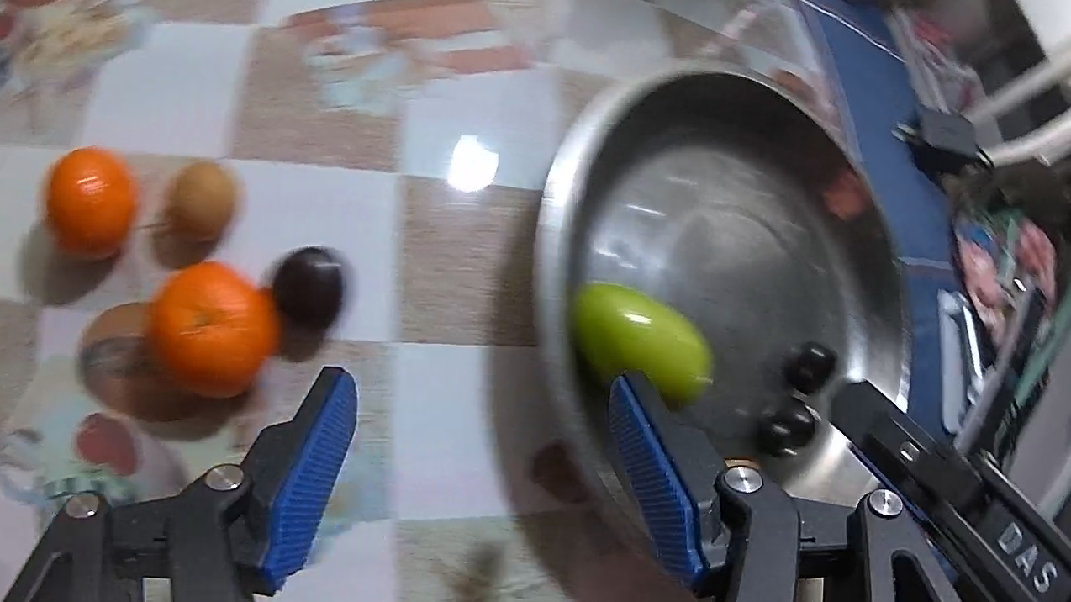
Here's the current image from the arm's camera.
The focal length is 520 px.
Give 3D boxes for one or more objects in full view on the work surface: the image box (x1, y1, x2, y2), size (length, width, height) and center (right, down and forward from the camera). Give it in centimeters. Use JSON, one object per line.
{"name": "orange fruit", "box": [45, 147, 137, 260], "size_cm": [3.2, 3.0, 3.3], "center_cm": [-14.0, -2.5, 12.1]}
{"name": "small brown fruit", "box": [166, 161, 237, 243], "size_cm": [2.4, 2.3, 2.0], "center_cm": [-10.8, -2.8, 14.2]}

